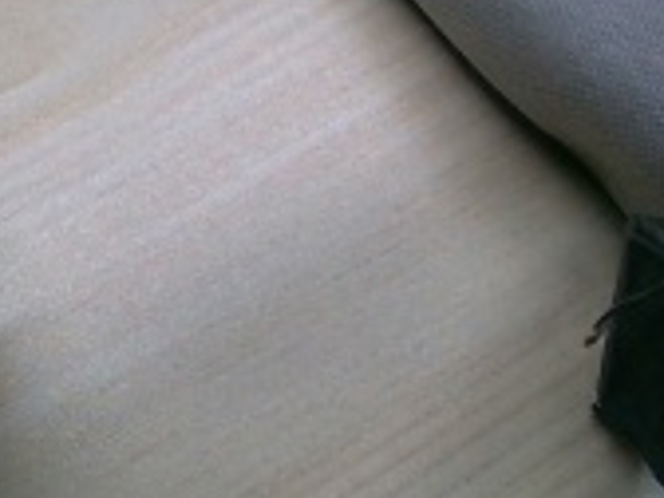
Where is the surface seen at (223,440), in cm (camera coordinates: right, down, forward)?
(-1.3, 2.2, 10.0)

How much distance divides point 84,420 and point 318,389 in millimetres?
28

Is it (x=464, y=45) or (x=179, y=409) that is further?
(x=464, y=45)

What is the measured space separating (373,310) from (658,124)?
4.4 centimetres

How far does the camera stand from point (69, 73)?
0.121 m

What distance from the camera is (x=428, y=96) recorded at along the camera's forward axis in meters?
0.126

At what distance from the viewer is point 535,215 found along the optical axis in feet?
0.391

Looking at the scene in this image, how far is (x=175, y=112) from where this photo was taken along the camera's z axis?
0.393ft

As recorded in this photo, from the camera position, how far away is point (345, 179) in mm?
118

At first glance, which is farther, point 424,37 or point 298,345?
point 424,37

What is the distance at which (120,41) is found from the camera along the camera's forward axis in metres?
0.125

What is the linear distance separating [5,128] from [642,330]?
0.275ft

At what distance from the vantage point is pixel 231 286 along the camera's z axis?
4.28 inches

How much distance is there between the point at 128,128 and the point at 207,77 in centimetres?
1.4

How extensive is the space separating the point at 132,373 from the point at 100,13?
5.8 centimetres

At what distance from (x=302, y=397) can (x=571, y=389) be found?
32 millimetres

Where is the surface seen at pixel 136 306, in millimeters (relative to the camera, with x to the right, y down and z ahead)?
(-25, 7, 106)

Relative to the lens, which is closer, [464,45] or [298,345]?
[298,345]

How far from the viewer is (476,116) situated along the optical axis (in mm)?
126

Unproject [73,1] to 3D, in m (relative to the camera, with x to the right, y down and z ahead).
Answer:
(-0.040, -0.038, 0.127)

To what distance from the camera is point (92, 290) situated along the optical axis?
0.348ft
